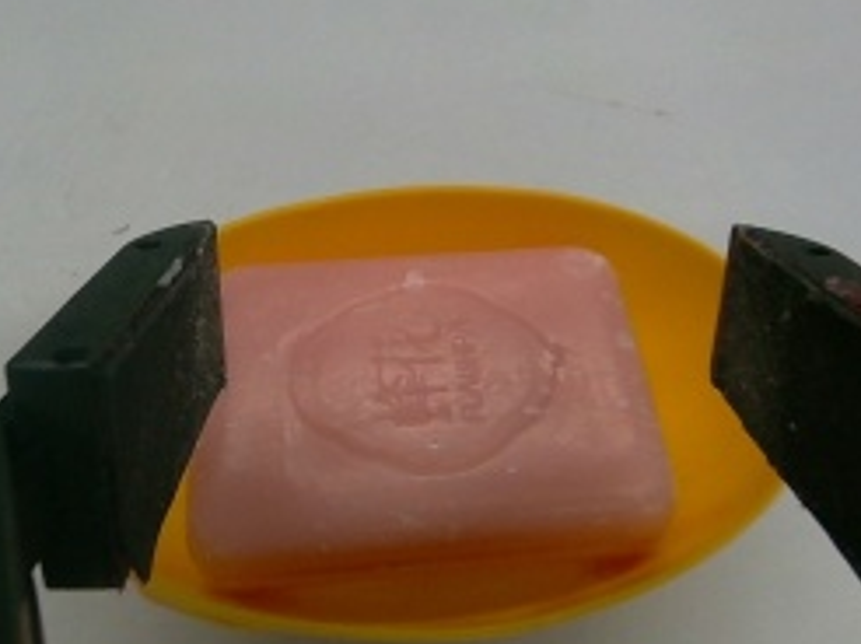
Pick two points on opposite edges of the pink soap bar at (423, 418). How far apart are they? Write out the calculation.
Physical span ≈ 5.2 cm
Endpoints: (412, 256), (434, 563)
Apparent span = √((434 - 412)² + (563 - 256)²) = 308 px
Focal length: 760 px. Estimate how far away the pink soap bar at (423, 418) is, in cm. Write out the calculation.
Depth = focal length · physical span / apparent span = 760 · 5.2 / 308 = 12.8 cm
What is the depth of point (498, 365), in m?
0.127
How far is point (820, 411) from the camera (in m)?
0.079
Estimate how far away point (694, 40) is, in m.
0.248
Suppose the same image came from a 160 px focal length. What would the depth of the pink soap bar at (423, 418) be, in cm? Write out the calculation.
Depth = focal length · physical span / apparent span = 160 · 5.2 / 308 = 2.7 cm
